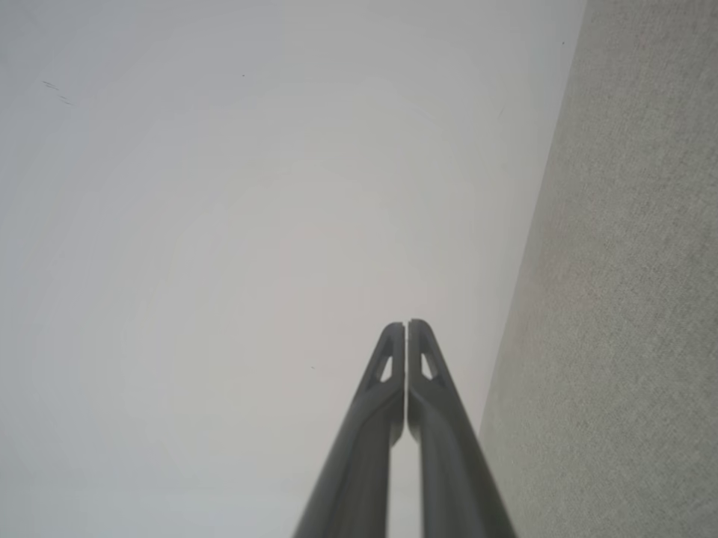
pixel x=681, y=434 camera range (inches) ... 6.0
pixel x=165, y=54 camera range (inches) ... 17.4
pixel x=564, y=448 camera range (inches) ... 10.3
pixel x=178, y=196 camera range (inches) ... 20.6
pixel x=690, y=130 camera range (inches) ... 6.0
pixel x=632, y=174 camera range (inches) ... 7.6
